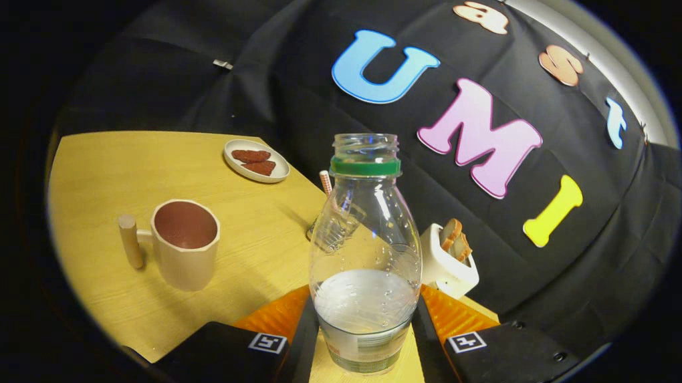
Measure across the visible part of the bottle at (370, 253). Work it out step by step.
Actual size: about 5.3 cm
Edge pixels: (310, 253), (420, 253)
Size in the image = 420 - 310 = 110 px
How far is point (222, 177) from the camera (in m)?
0.485
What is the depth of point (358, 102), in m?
0.668
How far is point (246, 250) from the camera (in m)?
0.345
